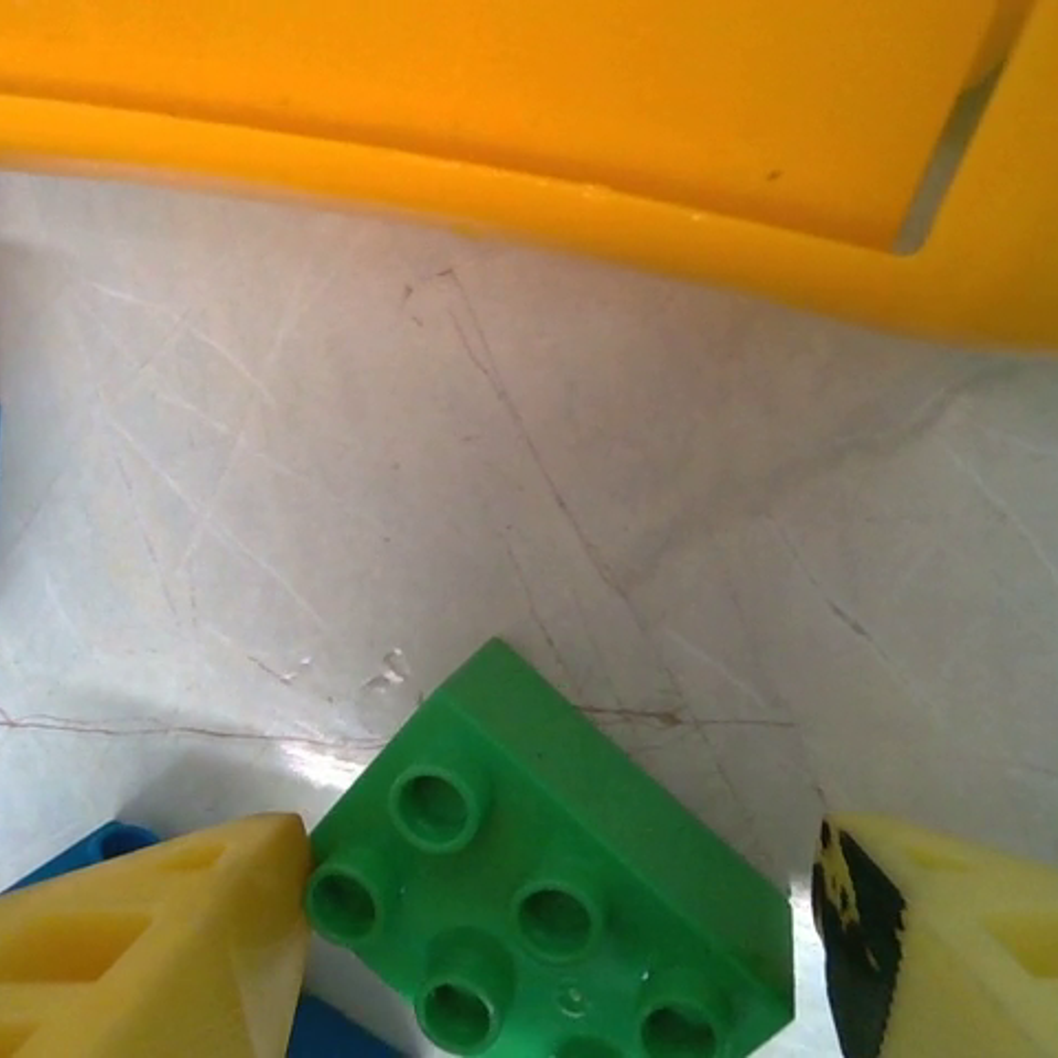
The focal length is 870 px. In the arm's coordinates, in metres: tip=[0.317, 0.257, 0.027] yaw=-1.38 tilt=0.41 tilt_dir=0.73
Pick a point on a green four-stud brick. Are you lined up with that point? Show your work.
Green four-stud brick: at (514, 909)
Where the gripper would land: (561, 858)
Gap right in the picture ≈ -0.003 m
Gap up in the picture ≈ -0.001 m
Picture right, in the arm's axes = (cos(yaw), sin(yaw)) = (cos(-1.38), sin(-1.38)) = (0.190, -0.982)
Picture up, in the arm's axes = (-sin(yaw), cos(yaw)) = (0.982, 0.190)
Move = gap right × picture right + gap up × picture up = -0.003 × (0.190, -0.982) + (-0.001) × (0.982, 0.190) = (-0.002, 0.003) m
Goal = tip + move = (0.317, 0.257) + (-0.002, 0.003) = (0.315, 0.260) m
Length of the move = √((-0.002)² + 0.003²) = 0.004 m
Lined up (within 0.02 m)? 0.004 < 0.02, so yes
